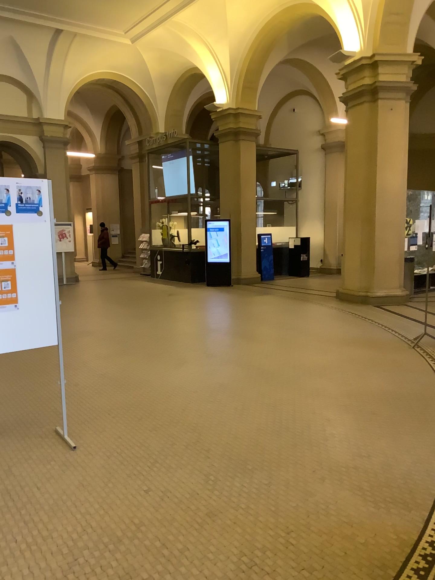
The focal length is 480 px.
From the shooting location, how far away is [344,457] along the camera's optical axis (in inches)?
128

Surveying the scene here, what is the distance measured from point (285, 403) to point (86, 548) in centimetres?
228

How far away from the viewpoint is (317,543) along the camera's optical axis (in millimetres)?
2381

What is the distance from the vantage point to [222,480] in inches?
117

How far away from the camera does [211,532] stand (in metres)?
2.47

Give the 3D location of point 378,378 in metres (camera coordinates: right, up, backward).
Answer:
(1.62, -0.95, -4.82)

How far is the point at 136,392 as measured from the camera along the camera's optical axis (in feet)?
15.1

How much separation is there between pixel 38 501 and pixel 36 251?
63.9 inches

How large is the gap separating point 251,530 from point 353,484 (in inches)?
30.5

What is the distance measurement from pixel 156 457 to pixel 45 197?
6.52ft

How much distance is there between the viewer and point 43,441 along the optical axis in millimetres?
3535

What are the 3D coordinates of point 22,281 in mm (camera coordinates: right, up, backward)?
(-1360, 19, -3365)

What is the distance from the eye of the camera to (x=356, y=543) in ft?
7.80

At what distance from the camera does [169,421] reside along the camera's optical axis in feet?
12.8

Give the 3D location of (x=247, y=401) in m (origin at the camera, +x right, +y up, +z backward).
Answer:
(0.27, -1.06, -4.33)

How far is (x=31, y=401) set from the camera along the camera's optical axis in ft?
14.1
